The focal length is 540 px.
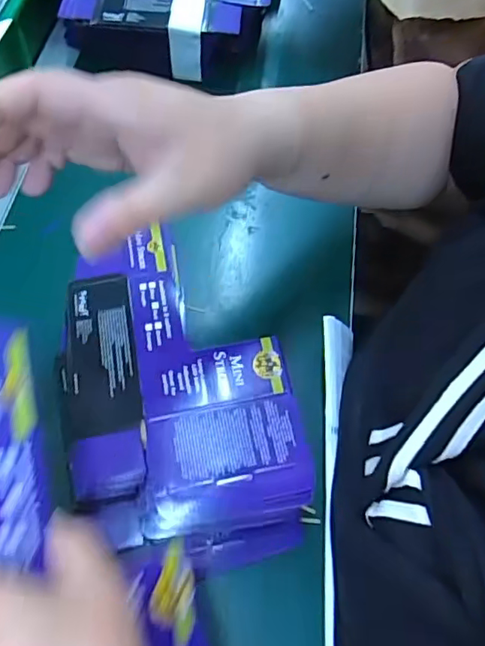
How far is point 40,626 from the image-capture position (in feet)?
0.667

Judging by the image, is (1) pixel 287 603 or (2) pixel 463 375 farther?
(1) pixel 287 603

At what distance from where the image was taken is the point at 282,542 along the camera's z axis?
0.360 meters

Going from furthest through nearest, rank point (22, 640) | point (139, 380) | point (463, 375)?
point (139, 380)
point (463, 375)
point (22, 640)

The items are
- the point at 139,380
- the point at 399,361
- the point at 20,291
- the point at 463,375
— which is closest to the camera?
the point at 463,375

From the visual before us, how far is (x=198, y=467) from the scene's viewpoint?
333mm

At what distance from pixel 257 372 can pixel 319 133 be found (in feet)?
0.506

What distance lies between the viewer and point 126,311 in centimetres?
36.9

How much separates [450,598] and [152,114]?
0.227 meters

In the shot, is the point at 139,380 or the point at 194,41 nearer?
the point at 139,380

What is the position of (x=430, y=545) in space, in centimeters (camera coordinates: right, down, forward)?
(7.6, 8.9, 24.1)

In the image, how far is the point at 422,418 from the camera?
262 mm

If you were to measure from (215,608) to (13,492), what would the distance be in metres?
0.155

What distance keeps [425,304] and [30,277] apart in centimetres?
29.5

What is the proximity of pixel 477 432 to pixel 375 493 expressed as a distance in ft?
0.187

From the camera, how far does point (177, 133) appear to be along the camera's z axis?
0.225 m

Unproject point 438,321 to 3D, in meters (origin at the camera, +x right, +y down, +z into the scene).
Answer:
(0.107, -0.003, 0.306)

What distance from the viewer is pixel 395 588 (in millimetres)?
245

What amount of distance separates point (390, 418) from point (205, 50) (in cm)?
37.7

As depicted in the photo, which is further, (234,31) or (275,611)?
(234,31)

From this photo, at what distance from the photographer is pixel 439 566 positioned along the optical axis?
0.235 m

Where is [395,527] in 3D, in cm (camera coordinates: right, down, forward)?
(6.6, 8.8, 25.6)

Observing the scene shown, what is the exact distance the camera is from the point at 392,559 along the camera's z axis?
252 mm
